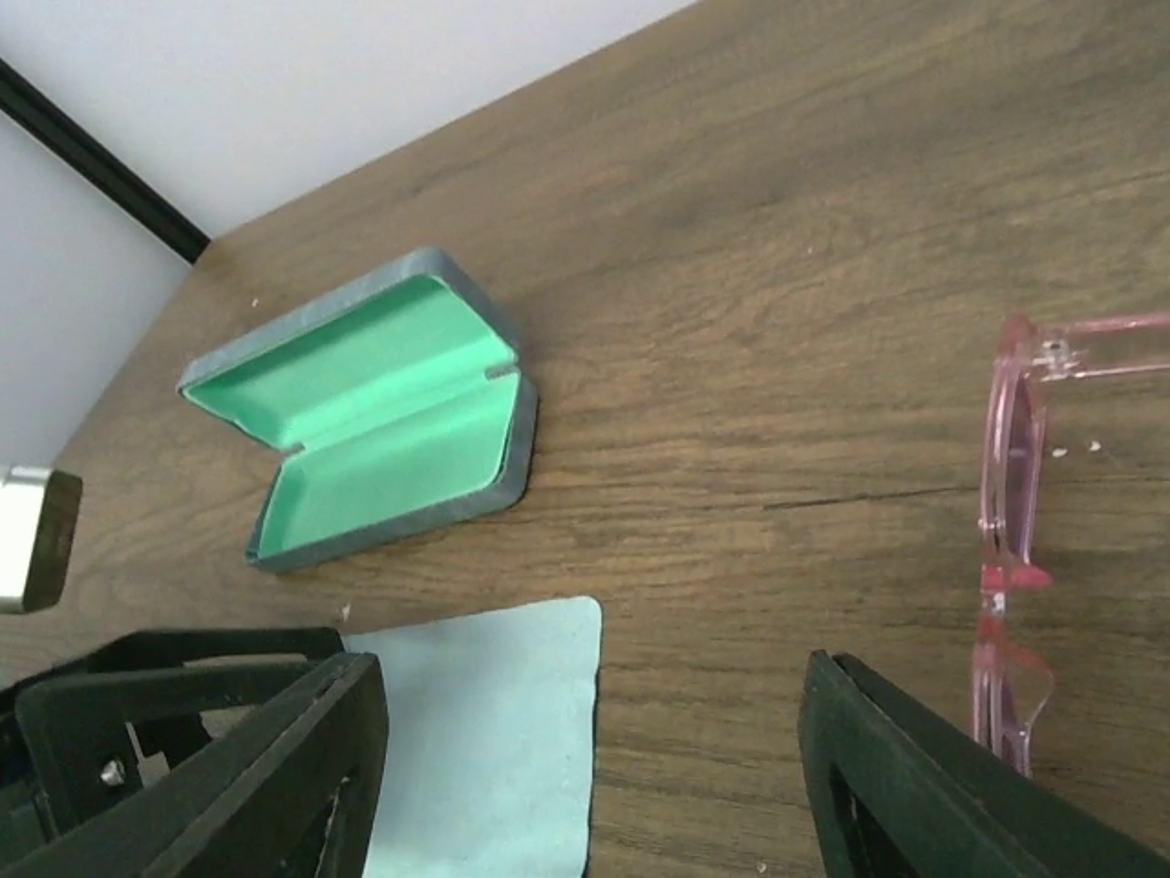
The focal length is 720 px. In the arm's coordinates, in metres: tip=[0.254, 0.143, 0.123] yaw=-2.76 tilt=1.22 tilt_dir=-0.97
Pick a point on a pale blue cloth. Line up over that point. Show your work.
Pale blue cloth: pixel (489, 690)
Spot straight below the gripper: (836, 858)
Offset right in the image ≈ -0.107 m
Offset up in the image ≈ 0.061 m
Image right, in the arm's axes = (cos(yaw), sin(yaw)) = (cos(-2.76), sin(-2.76)) = (-0.928, -0.372)
Image up, in the arm's axes = (-sin(yaw), cos(yaw)) = (0.372, -0.928)
Move = offset right · image right + offset up · image up = -0.107 · (-0.928, -0.372) + 0.061 · (0.372, -0.928) = (0.122, -0.017) m
Target = tip + move = (0.254, 0.143) + (0.122, -0.017) = (0.376, 0.126) m
Length of the move = √(0.122² + (-0.017)²) = 0.123 m
Lined up before the move (within 0.02 m)? 0.123 ≥ 0.02, so no
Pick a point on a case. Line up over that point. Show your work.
Case: pixel (392, 394)
Spot straight below the gripper: (836, 858)
Offset right in the image ≈ -0.163 m
Offset up in the image ≈ 0.211 m
Image right, in the arm's axes = (cos(yaw), sin(yaw)) = (cos(-2.76), sin(-2.76)) = (-0.928, -0.372)
Image up, in the arm's axes = (-sin(yaw), cos(yaw)) = (0.372, -0.928)
Move = offset right · image right + offset up · image up = -0.163 · (-0.928, -0.372) + 0.211 · (0.372, -0.928) = (0.230, -0.135) m
Target = tip + move = (0.254, 0.143) + (0.230, -0.135) = (0.484, 0.008) m
Length of the move = √(0.230² + (-0.135)²) = 0.267 m
Lined up before the move (within 0.02 m)? 0.267 ≥ 0.02, so no
